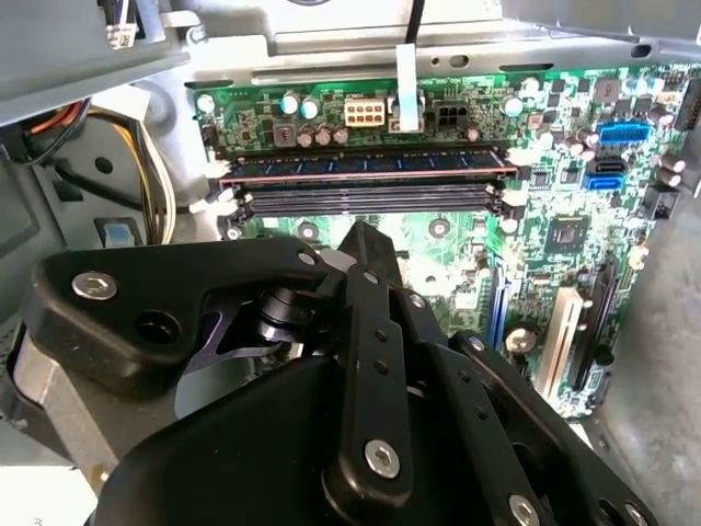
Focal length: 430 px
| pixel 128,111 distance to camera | 196mm |
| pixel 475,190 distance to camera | 229mm |
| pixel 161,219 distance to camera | 247mm |
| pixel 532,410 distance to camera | 99mm |
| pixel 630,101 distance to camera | 206mm |
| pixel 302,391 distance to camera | 77mm |
